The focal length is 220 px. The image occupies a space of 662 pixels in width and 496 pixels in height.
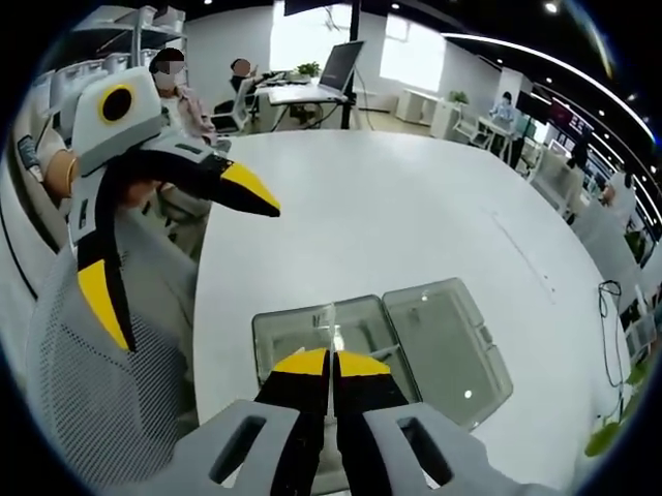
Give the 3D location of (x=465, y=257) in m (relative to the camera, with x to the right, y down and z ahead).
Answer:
(0.213, 0.008, 0.301)

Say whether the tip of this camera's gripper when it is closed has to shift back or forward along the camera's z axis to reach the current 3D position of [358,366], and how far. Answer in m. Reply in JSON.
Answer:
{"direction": "back", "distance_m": 0.040}

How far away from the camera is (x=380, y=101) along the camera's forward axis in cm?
377.4

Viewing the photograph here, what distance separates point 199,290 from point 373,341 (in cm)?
21.1

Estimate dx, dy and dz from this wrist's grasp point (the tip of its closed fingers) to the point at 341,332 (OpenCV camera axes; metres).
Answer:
(0.006, 0.020, 0.089)

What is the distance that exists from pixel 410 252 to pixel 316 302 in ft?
0.504

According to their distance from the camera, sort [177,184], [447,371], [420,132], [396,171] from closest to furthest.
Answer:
[177,184] < [447,371] < [396,171] < [420,132]

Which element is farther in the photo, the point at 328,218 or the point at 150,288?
the point at 328,218

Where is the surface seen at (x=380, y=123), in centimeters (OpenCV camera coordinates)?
(85.5, -229.0, 332.5)

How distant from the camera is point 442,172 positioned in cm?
50.9

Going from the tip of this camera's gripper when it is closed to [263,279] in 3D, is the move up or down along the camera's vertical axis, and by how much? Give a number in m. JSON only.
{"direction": "up", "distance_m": 0.030}

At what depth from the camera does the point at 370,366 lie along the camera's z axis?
0.086m

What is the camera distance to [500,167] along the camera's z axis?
0.681 metres

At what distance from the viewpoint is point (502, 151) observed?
2.507m

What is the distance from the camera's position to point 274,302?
0.233 metres

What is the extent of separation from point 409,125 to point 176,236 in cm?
417.4

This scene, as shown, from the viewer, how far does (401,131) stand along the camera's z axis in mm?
3135

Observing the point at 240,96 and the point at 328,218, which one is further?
the point at 240,96

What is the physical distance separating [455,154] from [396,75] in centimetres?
438.6

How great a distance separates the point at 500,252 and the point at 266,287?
1.305ft

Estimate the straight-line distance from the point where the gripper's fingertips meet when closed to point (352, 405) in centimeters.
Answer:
6.7

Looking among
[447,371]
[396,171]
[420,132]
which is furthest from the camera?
[420,132]

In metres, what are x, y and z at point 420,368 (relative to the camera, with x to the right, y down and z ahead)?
(0.080, 0.104, 0.165)

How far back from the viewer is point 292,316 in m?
0.181

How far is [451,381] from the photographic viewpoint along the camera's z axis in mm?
156

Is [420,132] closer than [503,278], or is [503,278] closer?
[503,278]

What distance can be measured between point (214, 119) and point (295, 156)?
74.95 inches
